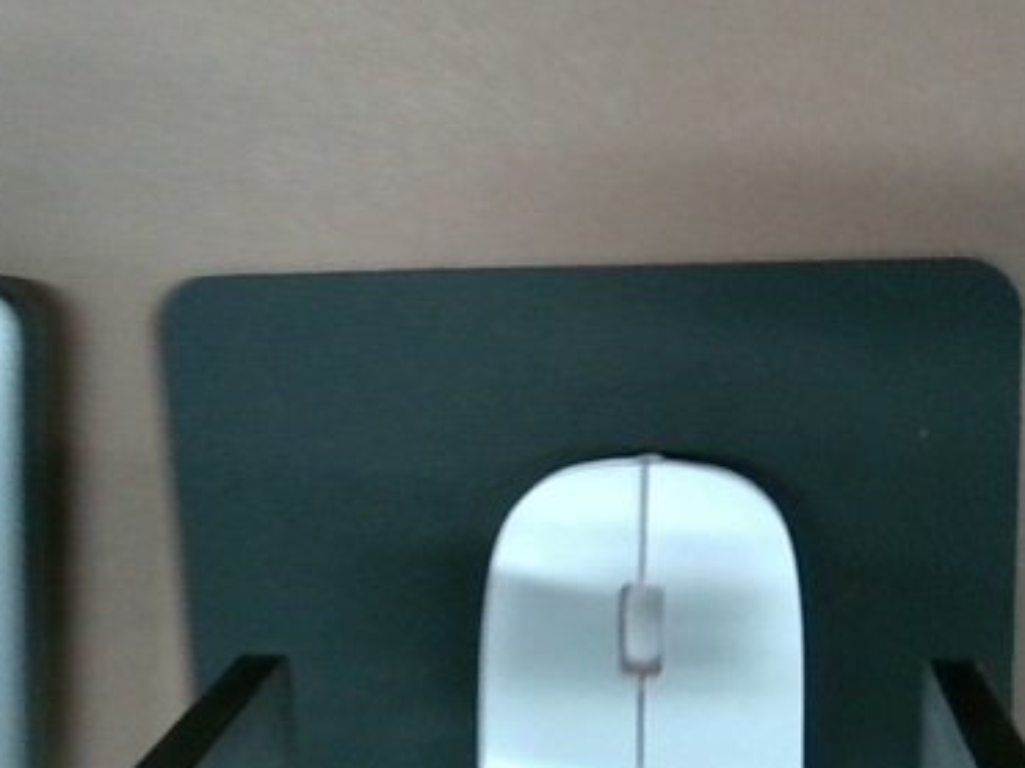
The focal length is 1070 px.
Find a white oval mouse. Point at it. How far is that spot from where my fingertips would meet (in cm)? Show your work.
Where the fingertips would meet: at (607, 717), depth ~ 16.4 cm
White oval mouse: at (639, 727), depth ~ 18.9 cm
Forward = object depth - fingertip depth = 18.9 - 16.4 = 2.5 cm
Right of the fingertips ~ 0.4 cm
Down from the fingertips ~ 1.1 cm
Total distance = sqrt(forward**2 + right**2 + down**2) = sqrt(2.5**2 + 0.4**2 + 1.1**2) = 2.8 cm
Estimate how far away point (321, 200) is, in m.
0.198
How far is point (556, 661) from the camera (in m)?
0.188
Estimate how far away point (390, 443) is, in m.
0.203
